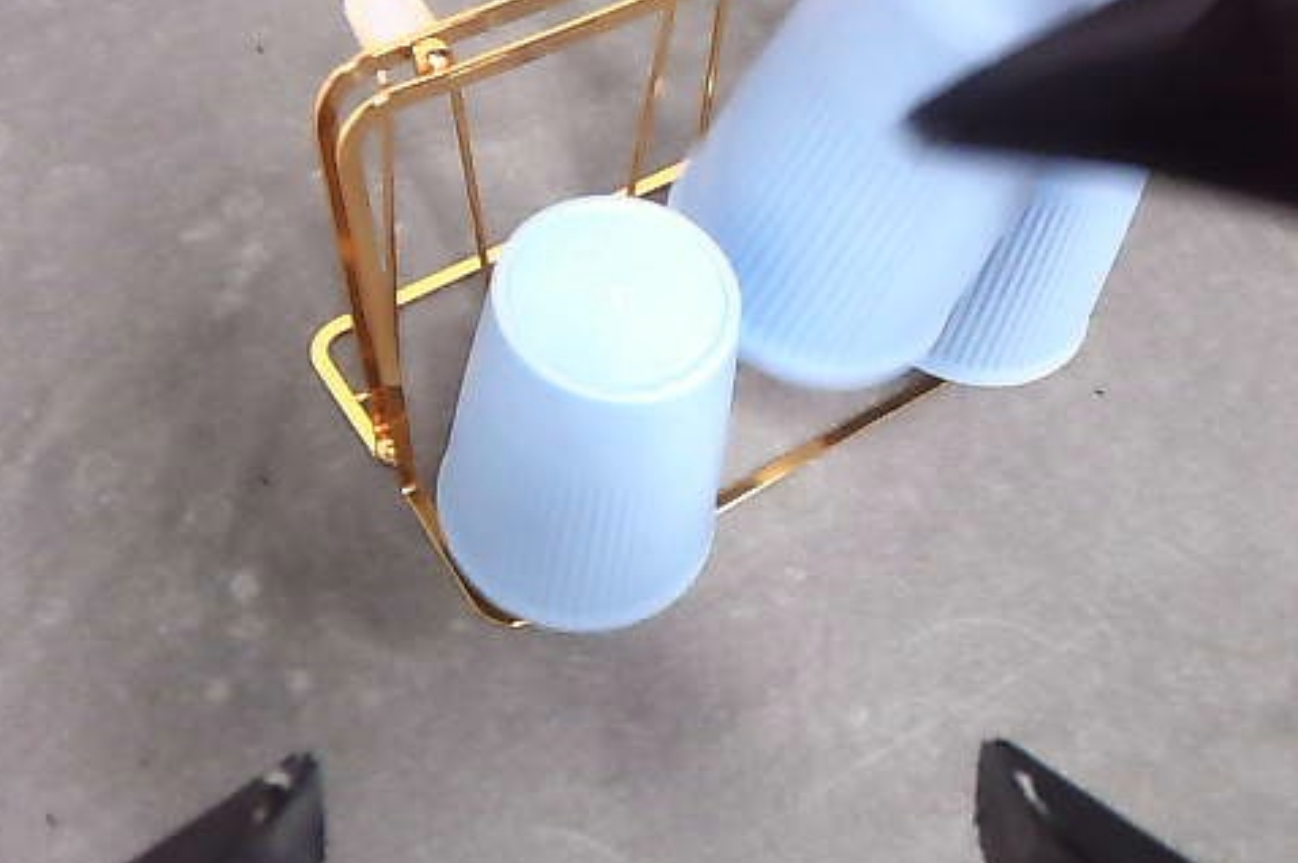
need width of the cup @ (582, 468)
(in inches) ~2.2 inches.
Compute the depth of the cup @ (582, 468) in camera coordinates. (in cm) ~24.6 centimeters.
